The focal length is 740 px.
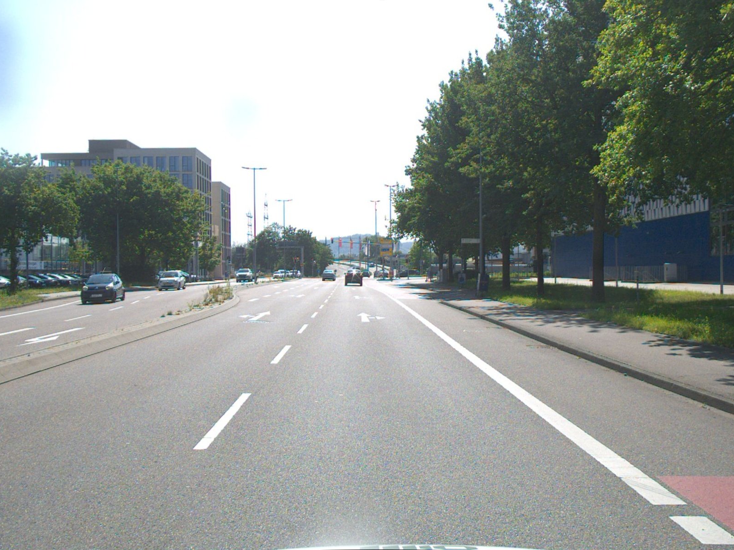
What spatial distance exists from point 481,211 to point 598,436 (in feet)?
133

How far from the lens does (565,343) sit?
15.2 m

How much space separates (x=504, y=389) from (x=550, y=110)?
25802mm

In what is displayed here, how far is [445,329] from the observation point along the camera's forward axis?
1959 cm

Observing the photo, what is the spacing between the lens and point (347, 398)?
907cm

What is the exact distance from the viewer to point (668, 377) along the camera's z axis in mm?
10357

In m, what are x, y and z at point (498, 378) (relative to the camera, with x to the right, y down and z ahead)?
(1.93, 1.45, 10.85)

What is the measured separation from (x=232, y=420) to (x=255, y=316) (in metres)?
17.3

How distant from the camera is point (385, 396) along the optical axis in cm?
930

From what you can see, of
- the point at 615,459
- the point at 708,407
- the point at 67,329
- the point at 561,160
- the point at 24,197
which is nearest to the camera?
the point at 615,459

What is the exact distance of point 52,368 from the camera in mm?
11469

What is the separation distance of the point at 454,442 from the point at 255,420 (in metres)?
2.22

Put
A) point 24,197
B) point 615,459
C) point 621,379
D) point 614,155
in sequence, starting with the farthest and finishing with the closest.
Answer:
point 24,197, point 614,155, point 621,379, point 615,459

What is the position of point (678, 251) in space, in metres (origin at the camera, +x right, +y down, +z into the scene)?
(23.80, -1.69, 56.19)

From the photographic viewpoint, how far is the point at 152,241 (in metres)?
76.8

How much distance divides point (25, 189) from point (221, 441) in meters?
49.8

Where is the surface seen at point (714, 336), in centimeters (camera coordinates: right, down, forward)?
(686, 117, 1455)

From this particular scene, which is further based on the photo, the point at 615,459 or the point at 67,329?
the point at 67,329

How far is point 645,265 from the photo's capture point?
6268 centimetres

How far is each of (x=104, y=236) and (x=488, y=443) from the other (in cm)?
6279

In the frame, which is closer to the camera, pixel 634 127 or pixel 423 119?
pixel 634 127

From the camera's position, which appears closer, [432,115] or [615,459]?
[615,459]

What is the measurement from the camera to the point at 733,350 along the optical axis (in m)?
12.8
